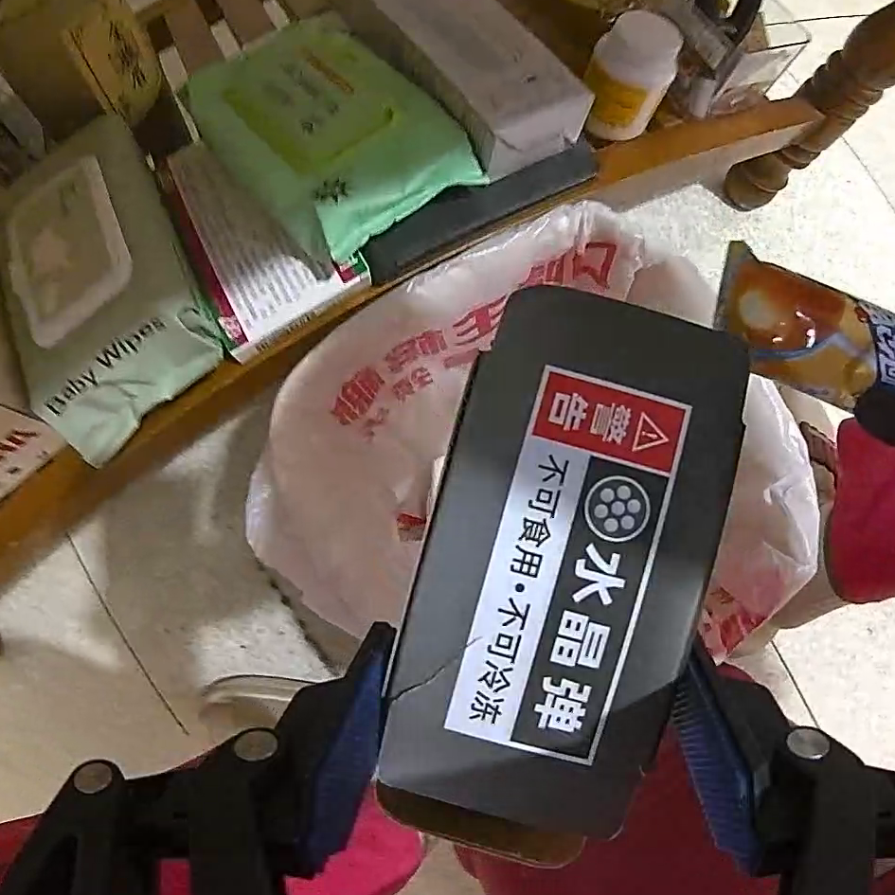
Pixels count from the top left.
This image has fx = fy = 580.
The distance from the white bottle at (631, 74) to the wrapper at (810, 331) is 24.8 cm.
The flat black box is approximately 5.0 cm in width.
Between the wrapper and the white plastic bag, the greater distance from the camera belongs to the white plastic bag.
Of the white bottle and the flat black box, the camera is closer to the flat black box.
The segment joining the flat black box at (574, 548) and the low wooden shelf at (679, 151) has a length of 34.5 cm.
